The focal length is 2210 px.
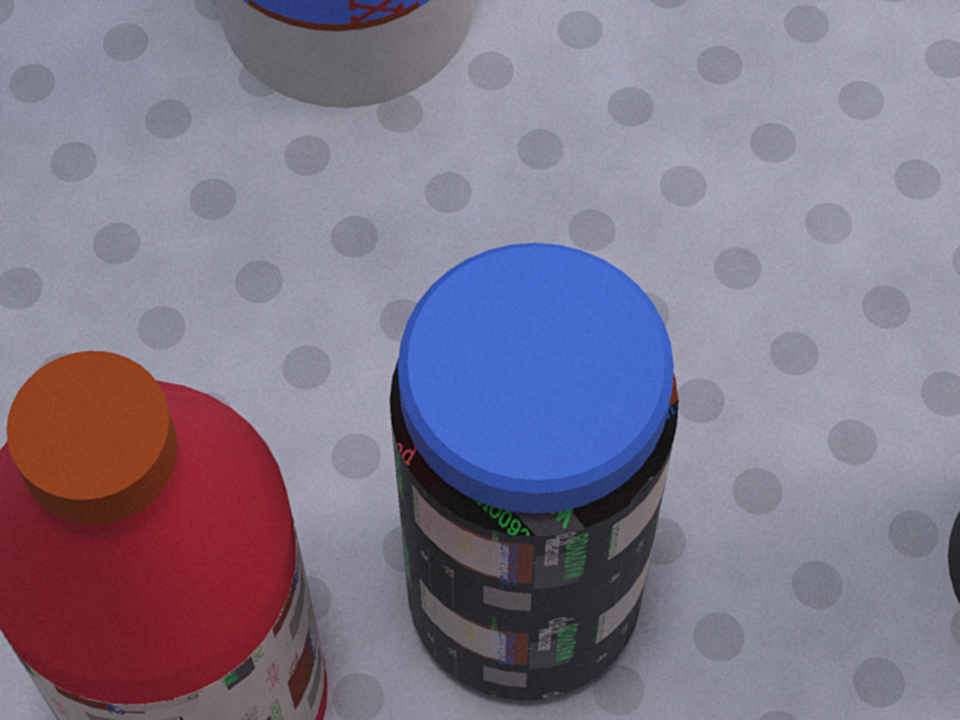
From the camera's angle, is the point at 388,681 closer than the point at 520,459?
No

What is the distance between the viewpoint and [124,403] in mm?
410

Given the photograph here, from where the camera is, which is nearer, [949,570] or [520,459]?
[520,459]

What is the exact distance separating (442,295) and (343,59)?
0.596ft

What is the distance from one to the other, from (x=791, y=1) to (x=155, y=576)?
1.024 feet

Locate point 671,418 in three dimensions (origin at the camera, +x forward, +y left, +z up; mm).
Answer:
(461, -40, -12)

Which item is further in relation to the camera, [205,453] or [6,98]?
[6,98]

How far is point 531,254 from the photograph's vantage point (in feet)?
1.498

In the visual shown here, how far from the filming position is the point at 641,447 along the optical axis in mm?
440

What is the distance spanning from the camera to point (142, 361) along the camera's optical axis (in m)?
0.606

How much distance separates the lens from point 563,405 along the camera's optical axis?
44.2 cm

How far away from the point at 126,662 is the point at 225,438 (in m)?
0.049

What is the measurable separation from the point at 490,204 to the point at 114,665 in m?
0.227

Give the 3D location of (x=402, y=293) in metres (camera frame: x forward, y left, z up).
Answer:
(0.615, 0.022, 0.019)

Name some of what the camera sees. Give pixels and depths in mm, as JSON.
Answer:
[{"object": "jar", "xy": [531, 465], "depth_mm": 437}]

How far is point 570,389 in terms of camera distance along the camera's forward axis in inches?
17.46

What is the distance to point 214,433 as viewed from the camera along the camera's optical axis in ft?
1.464

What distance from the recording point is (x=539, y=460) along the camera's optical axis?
43.7 cm
